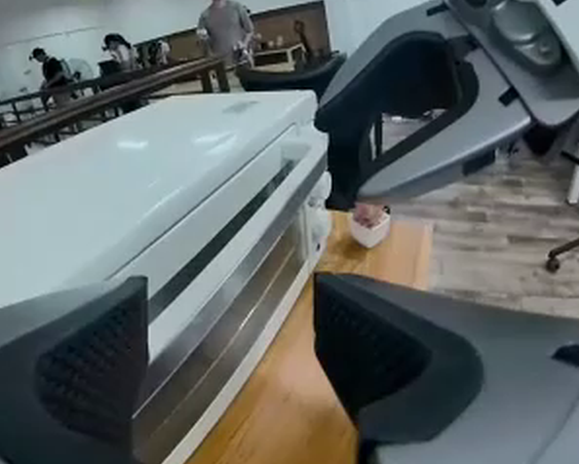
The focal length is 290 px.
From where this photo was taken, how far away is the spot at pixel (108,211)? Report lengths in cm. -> 15.6 cm
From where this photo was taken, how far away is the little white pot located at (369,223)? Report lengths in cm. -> 48.0 cm
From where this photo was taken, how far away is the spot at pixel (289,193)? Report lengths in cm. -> 20.4 cm
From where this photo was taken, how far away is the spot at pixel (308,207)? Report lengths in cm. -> 38.1 cm
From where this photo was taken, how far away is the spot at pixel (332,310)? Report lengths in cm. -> 9.7 cm
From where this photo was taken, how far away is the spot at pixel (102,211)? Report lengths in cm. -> 15.6 cm
